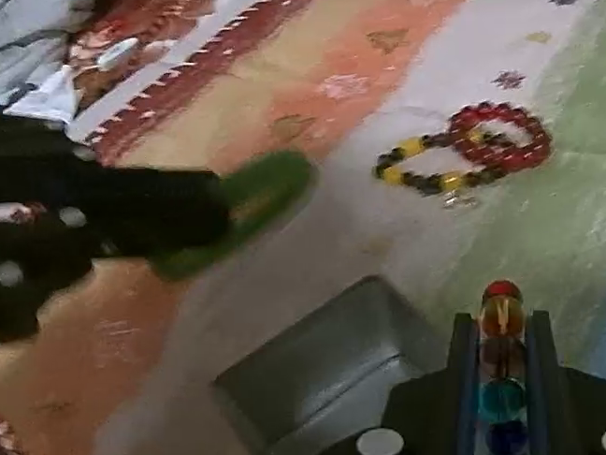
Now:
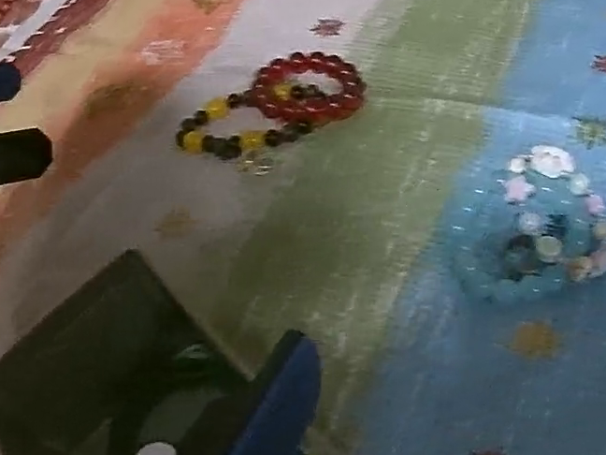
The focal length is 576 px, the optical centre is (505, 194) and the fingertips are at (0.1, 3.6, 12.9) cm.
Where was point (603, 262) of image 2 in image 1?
out of view
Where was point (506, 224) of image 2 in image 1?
out of view
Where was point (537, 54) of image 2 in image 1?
out of view
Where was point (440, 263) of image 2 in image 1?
out of view
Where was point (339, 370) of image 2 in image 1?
[546, 382]
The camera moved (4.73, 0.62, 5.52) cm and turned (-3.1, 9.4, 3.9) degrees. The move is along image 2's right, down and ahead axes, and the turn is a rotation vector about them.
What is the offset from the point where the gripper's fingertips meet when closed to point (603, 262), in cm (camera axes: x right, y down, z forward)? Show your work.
In image 1: out of view, so can't triangulate
Estimated depth ≈ 25.3 cm
Right of the camera = (x - centre x) * depth / focal length = (603 - 505) * 25.3 / 576 = 4.3 cm
Down from the camera = (y - centre y) * depth / focal length = (262 - 194) * 25.3 / 576 = 3.0 cm
From the fingertips = (right, down, depth) - fingertips = (4.3, 3.0, 25.3) - (0.1, 3.6, 12.9) = (4.2, -0.6, 12.4) cm
Would the fingertips close on that exact spot? no
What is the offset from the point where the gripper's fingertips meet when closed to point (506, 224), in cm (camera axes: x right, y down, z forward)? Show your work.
In image 1: out of view, so can't triangulate
Estimated depth ≈ 26.9 cm
Right of the camera = (x - centre x) * depth / focal length = (506 - 505) * 26.9 / 576 = 0.0 cm
Down from the camera = (y - centre y) * depth / focal length = (224 - 194) * 26.9 / 576 = 1.4 cm
From the fingertips = (right, down, depth) - fingertips = (0.0, 1.4, 26.9) - (0.1, 3.6, 12.9) = (-0.1, -2.2, 14.0) cm
Would the fingertips close on that exact spot? no
